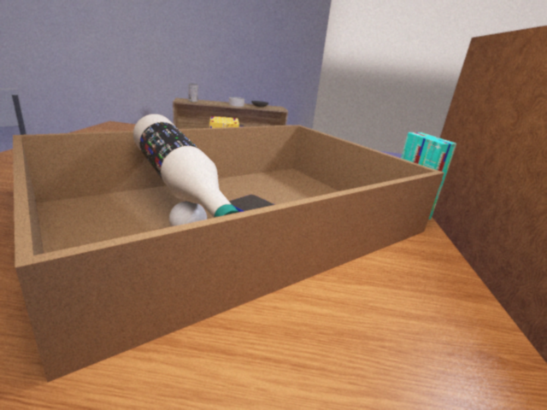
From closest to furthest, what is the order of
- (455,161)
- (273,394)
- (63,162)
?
(273,394) < (63,162) < (455,161)

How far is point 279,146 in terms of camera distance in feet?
2.713

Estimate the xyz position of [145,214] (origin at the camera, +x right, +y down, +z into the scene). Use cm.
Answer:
(-22.3, 1.7, 56.0)

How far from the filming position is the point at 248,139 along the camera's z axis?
76.4 centimetres

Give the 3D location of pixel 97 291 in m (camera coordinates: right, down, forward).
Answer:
(-0.148, 0.073, 0.271)

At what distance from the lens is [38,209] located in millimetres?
539

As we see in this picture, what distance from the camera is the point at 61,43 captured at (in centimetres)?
222.3

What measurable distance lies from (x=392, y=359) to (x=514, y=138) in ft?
2.119

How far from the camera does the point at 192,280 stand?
0.326m

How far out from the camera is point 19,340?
0.311 m

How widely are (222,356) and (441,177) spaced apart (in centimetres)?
47.2

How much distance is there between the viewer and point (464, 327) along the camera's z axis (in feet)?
1.277

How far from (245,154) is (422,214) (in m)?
0.413

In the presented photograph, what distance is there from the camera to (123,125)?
3.818 feet

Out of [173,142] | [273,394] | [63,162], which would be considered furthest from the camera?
[63,162]

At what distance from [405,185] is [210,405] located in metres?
0.403

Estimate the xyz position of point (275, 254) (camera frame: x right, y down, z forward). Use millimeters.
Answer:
(3, 59, 386)

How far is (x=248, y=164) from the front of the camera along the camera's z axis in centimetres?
79.2

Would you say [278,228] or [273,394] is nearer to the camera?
[273,394]

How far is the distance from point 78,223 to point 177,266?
30.1cm

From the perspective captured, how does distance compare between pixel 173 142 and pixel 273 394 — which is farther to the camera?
pixel 173 142

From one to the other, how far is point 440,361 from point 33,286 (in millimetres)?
383

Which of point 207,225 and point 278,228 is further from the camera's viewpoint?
point 278,228
